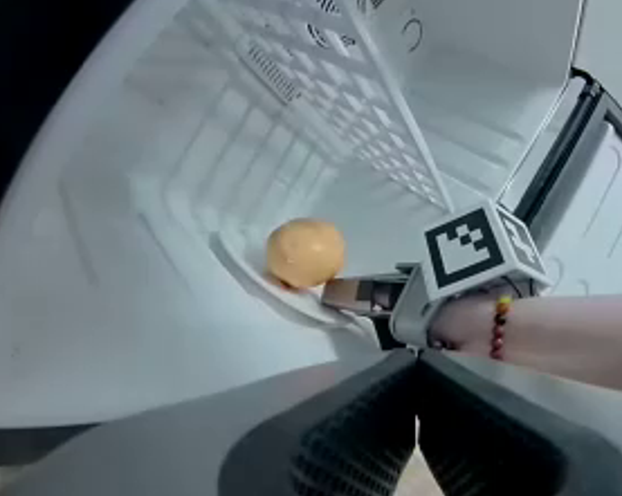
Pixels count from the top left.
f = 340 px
Question: The spot at pixel <108, 142> vs the spot at pixel <461, 200>, which is nearer the lens?
1. the spot at pixel <461, 200>
2. the spot at pixel <108, 142>
Answer: 2.

Question: The spot at pixel <587, 232> vs the spot at pixel <198, 104>, which is nearer the lens?
1. the spot at pixel <587, 232>
2. the spot at pixel <198, 104>
Answer: 2.

Question: The spot at pixel <360, 250> vs the spot at pixel <189, 304>, which is nearer the lens?
1. the spot at pixel <189, 304>
2. the spot at pixel <360, 250>
Answer: 1.

